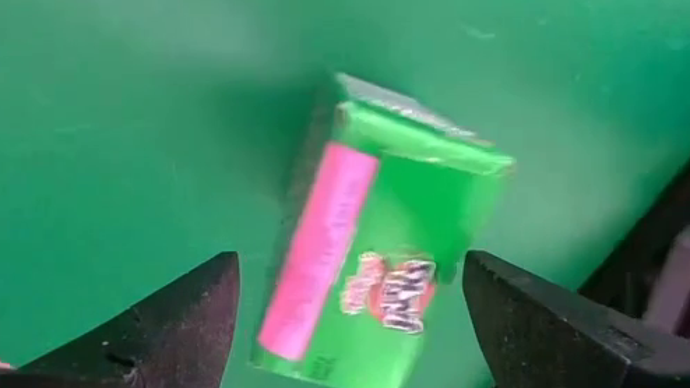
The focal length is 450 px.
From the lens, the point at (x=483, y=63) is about 0.21 m away.
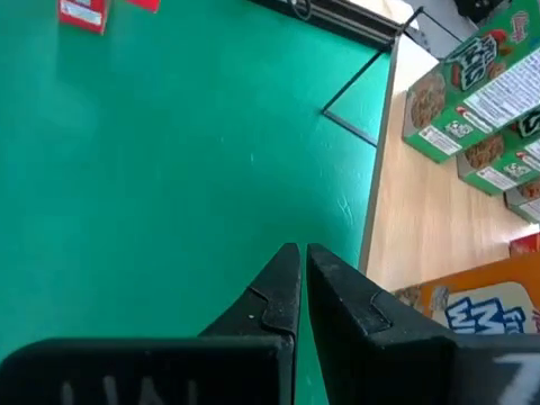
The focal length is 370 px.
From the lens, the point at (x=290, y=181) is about 0.43 m away.
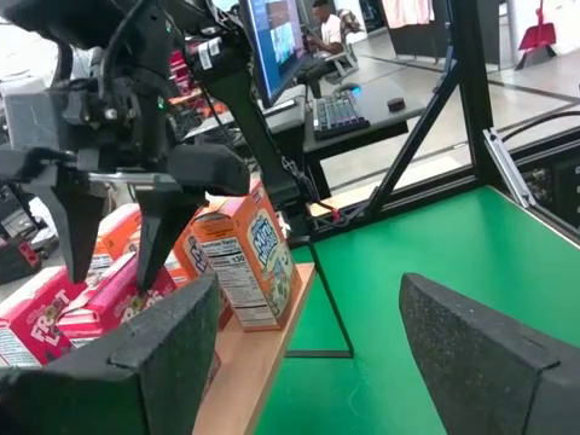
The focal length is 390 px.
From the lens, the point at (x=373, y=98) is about 1.29 m away.
